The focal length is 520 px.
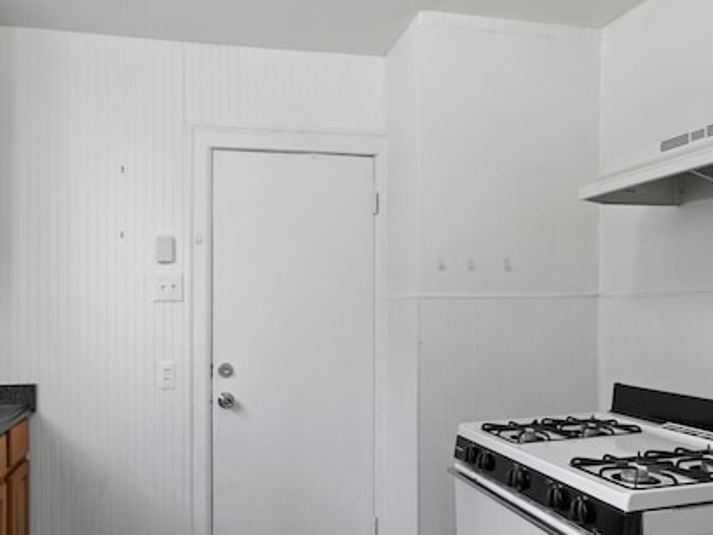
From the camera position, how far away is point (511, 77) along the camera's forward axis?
233 centimetres

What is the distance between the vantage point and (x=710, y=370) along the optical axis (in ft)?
6.26

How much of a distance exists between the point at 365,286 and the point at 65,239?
1.36 meters

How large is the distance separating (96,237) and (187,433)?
950 millimetres

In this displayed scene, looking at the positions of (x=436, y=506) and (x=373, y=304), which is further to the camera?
(x=373, y=304)

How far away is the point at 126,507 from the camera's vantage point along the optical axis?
6.91 ft

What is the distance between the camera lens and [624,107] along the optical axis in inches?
92.1

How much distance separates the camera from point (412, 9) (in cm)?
220

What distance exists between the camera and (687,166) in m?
1.47

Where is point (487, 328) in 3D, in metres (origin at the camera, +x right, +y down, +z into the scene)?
(0.53, 0.26, 2.23)

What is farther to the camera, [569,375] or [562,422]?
[569,375]

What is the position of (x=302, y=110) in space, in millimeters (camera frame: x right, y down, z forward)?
(-263, -724, 2459)

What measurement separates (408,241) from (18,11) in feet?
6.04

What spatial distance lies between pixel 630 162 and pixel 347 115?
4.16 feet

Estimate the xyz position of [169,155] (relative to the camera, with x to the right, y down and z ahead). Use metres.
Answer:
(-0.84, -0.50, 2.27)

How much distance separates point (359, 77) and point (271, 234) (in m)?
0.86

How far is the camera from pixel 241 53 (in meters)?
2.39

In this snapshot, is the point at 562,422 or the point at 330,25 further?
the point at 330,25

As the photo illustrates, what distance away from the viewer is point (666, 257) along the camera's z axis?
2.09 m

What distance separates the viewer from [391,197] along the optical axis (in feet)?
8.05

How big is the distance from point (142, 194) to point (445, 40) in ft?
4.68
